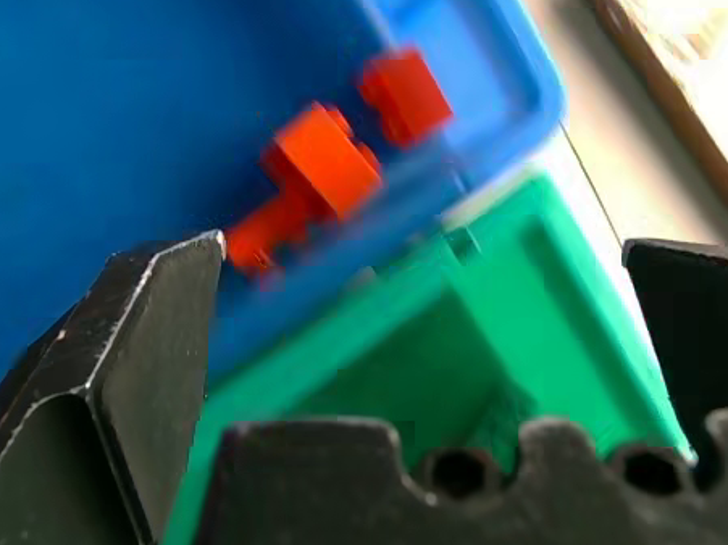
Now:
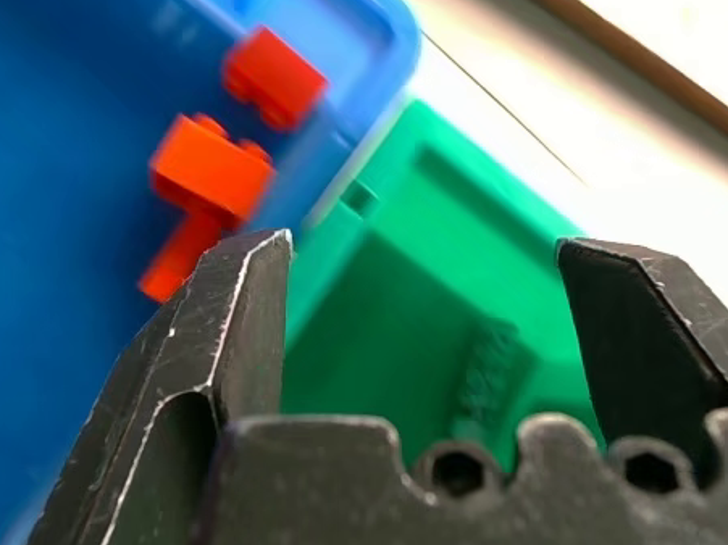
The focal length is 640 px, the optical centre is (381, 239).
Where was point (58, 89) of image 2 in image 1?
[211, 35]
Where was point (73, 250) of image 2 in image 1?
[170, 186]
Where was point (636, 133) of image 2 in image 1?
hidden
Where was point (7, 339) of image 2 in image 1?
[83, 244]
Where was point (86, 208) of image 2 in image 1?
[195, 152]
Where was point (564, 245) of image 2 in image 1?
on the gripper
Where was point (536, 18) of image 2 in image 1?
[657, 126]
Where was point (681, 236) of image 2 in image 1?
hidden
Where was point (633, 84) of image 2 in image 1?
[722, 219]
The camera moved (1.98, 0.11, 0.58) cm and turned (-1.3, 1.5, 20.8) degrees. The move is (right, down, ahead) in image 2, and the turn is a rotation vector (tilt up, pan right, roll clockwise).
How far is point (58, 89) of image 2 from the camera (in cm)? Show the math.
In image 1: (211, 35)
Lens distortion: small
With the camera's turn undone = (211, 35) rotated by (1.3, -1.5, -20.8) degrees = (127, 95)
Parallax in x = 127 − 58 = 69 px
Pixels from centre = 127 − 381 = -254 px
Depth = (focal length × move right − pixels from centre × move ahead) / parallax = (640 × 1.98 − (-254) × 0.58) / 69 = (1267.2 − (-147.32)) / 69 = 1414.52 / 69 = 20.5 cm
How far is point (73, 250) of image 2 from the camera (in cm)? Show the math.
In image 1: (170, 186)
Lens distortion: small
With the camera's turn undone = (170, 186) rotated by (1.3, -1.5, -20.8) degrees = (144, 253)
Parallax in x = 144 − 73 = 71 px
Pixels from centre = 144 − 381 = -237 px
Depth = (focal length × move right − pixels from centre × move ahead) / parallax = (640 × 1.98 − (-237) × 0.58) / 71 = (1267.2 − (-137.46)) / 71 = 1404.66 / 71 = 19.8 cm
